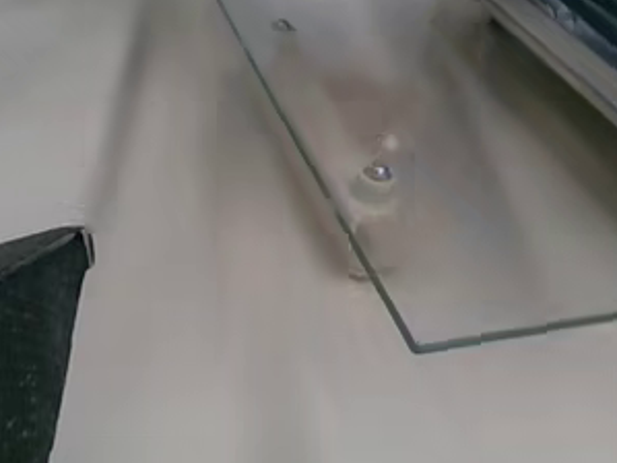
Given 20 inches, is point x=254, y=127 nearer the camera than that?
Yes.
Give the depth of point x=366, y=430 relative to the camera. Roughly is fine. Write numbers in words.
Nine inches.
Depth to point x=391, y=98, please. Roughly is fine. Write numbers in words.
Fourteen inches.
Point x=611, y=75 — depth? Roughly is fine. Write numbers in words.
Thirteen inches.
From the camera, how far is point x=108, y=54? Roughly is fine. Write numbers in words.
Fourteen inches.
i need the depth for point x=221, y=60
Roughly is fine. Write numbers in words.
Fifteen inches.
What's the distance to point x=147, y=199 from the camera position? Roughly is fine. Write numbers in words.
Eleven inches.
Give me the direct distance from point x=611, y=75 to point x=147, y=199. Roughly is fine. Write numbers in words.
Eight inches.
